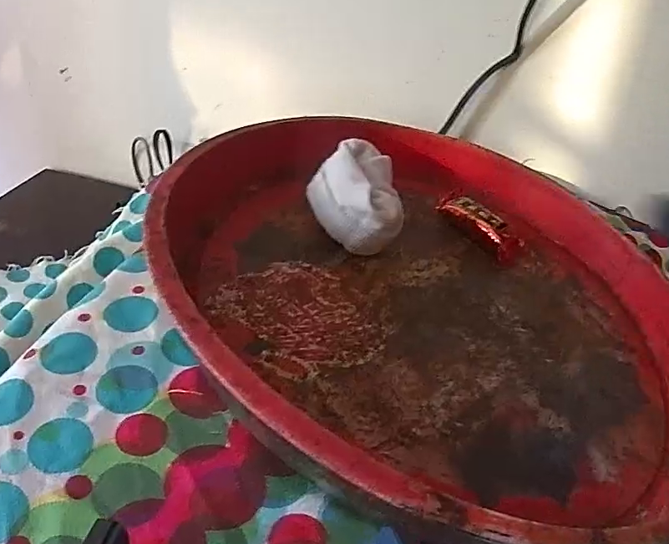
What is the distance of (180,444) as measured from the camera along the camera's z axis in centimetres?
16.5

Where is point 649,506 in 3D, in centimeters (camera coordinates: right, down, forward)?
(14.9, 9.4, 18.5)

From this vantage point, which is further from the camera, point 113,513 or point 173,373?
point 173,373

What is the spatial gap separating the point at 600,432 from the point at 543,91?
12.15 inches

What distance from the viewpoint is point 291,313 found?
0.764ft

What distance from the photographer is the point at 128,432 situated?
16.4 cm

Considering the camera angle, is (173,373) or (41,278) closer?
(173,373)

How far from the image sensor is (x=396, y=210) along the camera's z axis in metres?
0.27

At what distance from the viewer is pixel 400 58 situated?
439mm

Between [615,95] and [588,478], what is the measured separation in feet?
1.12

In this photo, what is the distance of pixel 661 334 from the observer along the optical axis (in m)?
0.29

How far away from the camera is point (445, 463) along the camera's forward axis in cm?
18.4

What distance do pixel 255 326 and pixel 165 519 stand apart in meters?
0.10

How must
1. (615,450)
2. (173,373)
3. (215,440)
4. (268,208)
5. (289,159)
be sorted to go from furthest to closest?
(289,159) > (268,208) > (615,450) > (173,373) > (215,440)

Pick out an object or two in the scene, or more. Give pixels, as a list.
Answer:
- red tray [427, 481]

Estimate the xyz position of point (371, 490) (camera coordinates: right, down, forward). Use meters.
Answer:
(0.011, 0.056, 0.125)

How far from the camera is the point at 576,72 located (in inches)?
15.40

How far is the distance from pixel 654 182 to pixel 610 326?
20.5 centimetres
